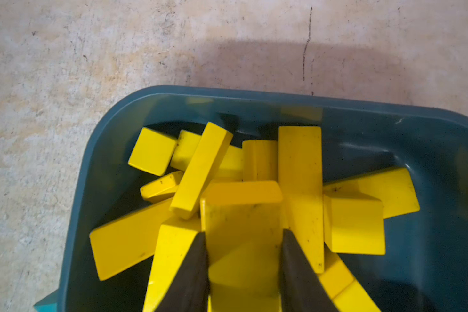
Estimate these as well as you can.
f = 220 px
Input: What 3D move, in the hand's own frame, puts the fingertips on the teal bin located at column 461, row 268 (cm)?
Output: right: 13.6 / down: 4.6 / forward: 2.2
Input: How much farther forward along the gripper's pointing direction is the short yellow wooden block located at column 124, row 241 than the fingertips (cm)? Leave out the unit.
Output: 3.1
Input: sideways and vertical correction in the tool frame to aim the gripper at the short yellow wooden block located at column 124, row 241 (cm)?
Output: left: 7.8 / down: 3.7
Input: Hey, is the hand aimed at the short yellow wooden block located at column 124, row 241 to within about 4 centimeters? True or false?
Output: False.
